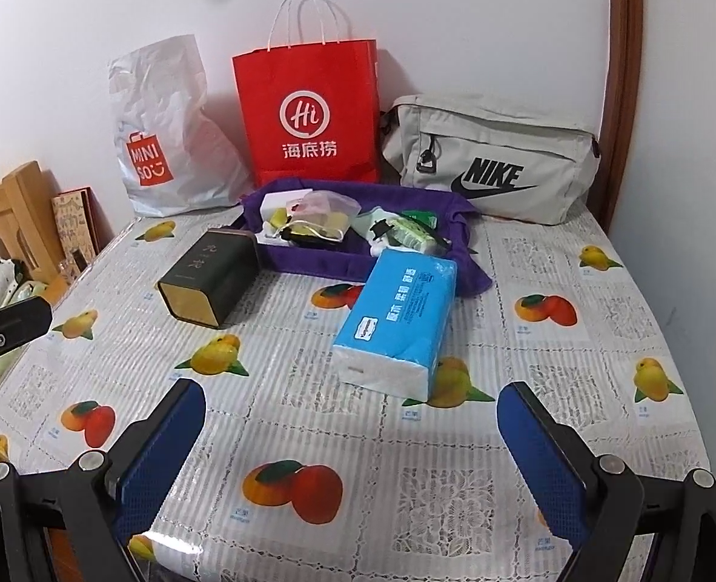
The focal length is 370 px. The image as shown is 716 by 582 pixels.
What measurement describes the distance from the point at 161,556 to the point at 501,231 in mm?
601

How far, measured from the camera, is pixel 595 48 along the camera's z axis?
20.37 inches

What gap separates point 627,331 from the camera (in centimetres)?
37.8

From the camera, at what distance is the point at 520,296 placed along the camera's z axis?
437 millimetres

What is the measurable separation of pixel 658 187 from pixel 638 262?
0.161 meters

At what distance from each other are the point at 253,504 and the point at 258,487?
16mm

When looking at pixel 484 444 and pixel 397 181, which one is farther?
pixel 397 181

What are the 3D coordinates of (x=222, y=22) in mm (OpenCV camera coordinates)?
(-267, -526, 558)

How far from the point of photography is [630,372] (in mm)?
331

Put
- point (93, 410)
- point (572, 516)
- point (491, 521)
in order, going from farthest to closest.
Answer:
point (93, 410)
point (491, 521)
point (572, 516)

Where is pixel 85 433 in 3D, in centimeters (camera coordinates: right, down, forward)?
(-29.2, 15.6, 30.1)

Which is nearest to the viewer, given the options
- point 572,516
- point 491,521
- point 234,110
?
point 572,516

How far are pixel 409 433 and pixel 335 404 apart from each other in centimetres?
7.5

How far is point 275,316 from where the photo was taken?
436 mm

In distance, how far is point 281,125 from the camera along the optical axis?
1.921 ft

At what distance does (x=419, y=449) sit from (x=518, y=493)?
0.317ft

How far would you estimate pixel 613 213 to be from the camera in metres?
0.679

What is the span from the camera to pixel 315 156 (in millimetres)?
619

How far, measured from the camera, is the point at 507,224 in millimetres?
572

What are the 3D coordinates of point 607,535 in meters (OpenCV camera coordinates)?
(0.047, 0.046, 0.047)

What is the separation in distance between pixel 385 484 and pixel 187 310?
0.301m

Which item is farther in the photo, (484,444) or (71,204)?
(71,204)

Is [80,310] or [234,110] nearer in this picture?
[80,310]
